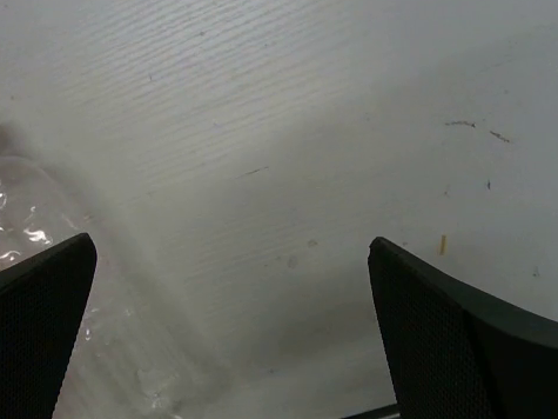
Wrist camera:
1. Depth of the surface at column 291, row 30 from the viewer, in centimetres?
24.4 centimetres or so.
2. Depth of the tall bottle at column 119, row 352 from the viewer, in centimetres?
27.7 centimetres or so.
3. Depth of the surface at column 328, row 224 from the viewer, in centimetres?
26.1 centimetres or so.
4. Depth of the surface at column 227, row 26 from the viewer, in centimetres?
24.4 centimetres or so.
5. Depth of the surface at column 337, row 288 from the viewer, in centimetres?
26.7 centimetres or so.
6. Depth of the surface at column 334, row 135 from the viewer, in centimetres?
25.3 centimetres or so.
